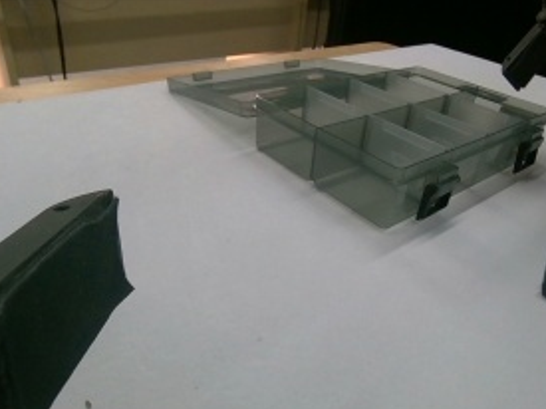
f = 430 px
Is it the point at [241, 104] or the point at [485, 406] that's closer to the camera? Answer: point at [485, 406]
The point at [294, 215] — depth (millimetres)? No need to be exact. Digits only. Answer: 258
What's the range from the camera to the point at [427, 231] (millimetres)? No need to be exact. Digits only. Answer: 253
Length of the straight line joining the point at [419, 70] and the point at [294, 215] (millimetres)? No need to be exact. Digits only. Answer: 241
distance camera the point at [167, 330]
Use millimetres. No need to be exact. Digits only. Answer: 181
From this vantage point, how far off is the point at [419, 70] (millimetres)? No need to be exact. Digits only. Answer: 409
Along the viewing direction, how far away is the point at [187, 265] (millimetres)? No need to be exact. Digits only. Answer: 216
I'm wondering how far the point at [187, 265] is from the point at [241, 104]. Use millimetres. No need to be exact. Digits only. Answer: 175
